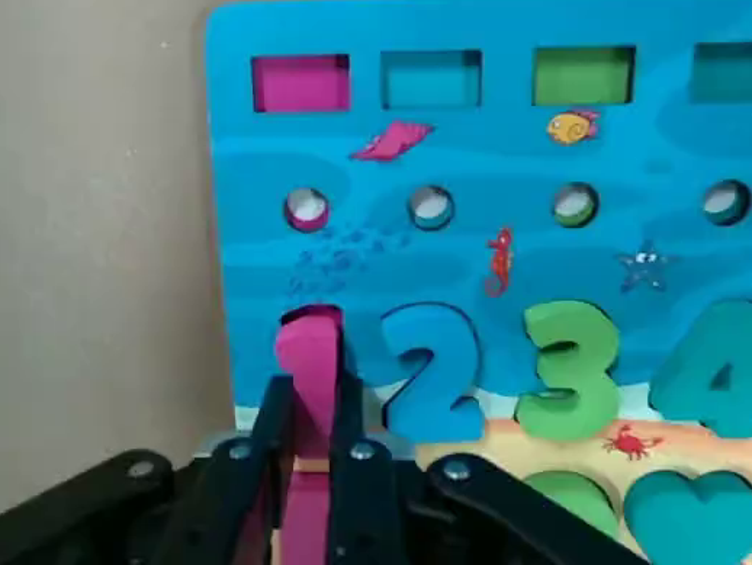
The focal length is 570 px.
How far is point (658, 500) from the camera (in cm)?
15.7
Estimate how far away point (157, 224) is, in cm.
15.8
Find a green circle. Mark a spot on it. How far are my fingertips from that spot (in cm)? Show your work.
Where the fingertips would meet: pixel (318, 407), depth ~ 15.6 cm
Green circle: pixel (575, 497), depth ~ 15.9 cm
Ahead = object depth - fingertip depth = 15.9 - 15.6 = 0.3 cm
Right of the fingertips ~ 7.3 cm
Down from the fingertips ~ 2.7 cm
Distance = sqrt(ahead**2 + right**2 + down**2) = sqrt(0.3**2 + 7.3**2 + 2.7**2) = 7.8 cm
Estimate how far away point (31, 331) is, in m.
0.168
